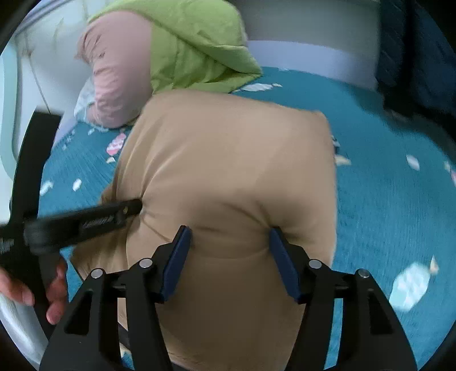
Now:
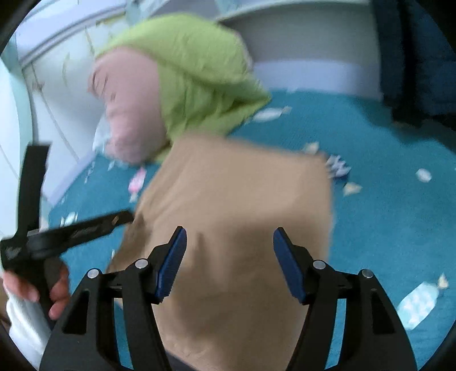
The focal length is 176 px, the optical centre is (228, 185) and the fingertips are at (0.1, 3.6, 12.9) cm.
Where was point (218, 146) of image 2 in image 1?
[206, 99]
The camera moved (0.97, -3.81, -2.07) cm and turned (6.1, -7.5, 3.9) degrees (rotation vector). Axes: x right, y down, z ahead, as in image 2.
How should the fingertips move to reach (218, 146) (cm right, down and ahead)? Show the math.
Same point in image 1: (206, 99)
Lens distortion: too large to triangulate
Depth by eye ≈ 23.0 cm
Right of the camera = (x - centre x) × depth / focal length = (218 - 228) × 23.0 / 176 = -1.3 cm
Down from the camera = (y - centre y) × depth / focal length = (146 - 185) × 23.0 / 176 = -5.1 cm
From the fingertips = (right, down, depth) - fingertips = (-1.3, -5.1, 23.0) - (0.1, 3.6, 12.9) = (-1.4, -8.7, 10.1) cm
If I closed now, would that point be between the fingertips? no
